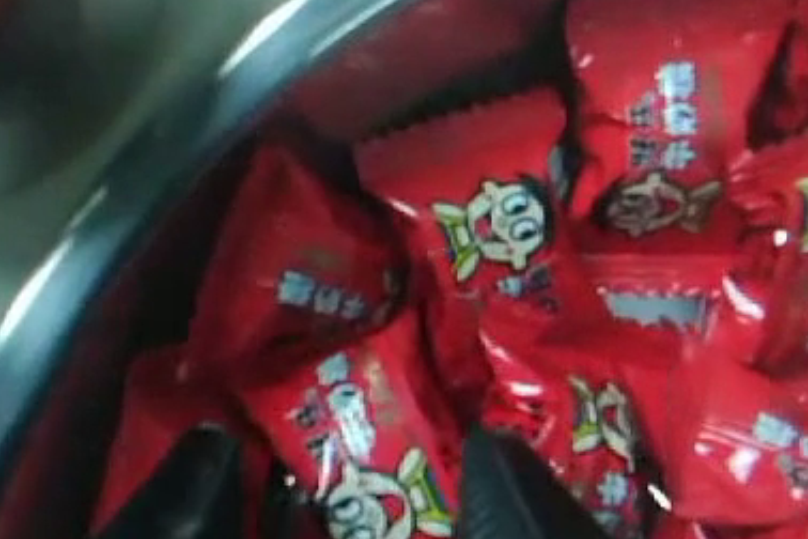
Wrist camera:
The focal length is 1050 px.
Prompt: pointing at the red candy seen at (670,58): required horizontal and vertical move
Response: right by 41 millimetres, up by 45 millimetres

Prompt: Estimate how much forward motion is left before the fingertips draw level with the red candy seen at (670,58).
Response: 31 millimetres

